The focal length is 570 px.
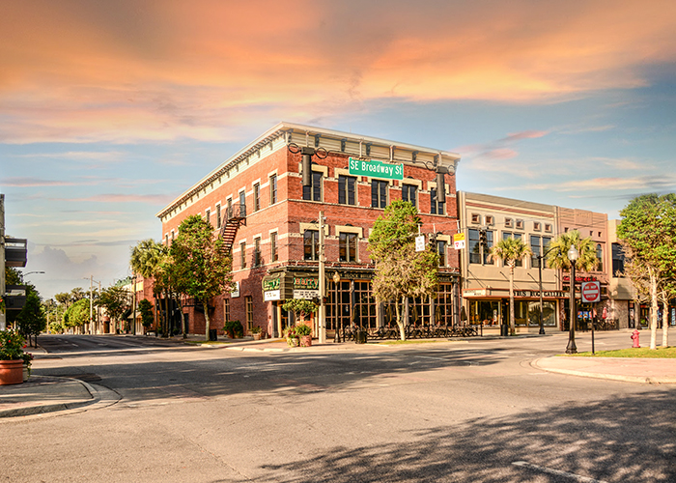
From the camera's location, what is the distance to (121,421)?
10.3m

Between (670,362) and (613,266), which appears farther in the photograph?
(613,266)

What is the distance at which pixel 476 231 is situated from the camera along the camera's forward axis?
51438 mm

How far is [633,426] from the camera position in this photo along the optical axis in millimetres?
9133

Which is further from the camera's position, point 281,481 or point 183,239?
point 183,239

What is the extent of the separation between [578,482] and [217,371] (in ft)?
47.7

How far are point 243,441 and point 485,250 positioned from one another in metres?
45.8

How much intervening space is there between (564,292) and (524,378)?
42.6 meters

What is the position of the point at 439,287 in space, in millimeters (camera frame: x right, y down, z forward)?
(8637, 3889, 48156)

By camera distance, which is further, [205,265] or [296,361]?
[205,265]

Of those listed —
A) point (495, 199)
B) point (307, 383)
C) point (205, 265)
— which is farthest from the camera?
point (495, 199)

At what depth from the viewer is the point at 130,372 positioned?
1947cm

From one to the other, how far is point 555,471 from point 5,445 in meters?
7.70

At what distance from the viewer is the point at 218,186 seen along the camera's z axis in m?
54.3

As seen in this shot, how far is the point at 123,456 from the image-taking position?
7.70 m

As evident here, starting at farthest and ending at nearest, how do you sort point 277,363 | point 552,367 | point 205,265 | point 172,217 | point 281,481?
point 172,217 → point 205,265 → point 277,363 → point 552,367 → point 281,481

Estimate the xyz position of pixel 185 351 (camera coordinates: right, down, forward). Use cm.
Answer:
(-895, 645, 3344)

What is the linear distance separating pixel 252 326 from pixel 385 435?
124 feet

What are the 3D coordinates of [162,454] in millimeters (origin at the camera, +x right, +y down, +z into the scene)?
(-2401, 2917, 7781)

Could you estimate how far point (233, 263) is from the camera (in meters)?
50.4

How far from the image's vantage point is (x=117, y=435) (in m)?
9.09

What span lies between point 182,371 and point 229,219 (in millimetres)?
29817

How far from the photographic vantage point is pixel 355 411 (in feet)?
35.7
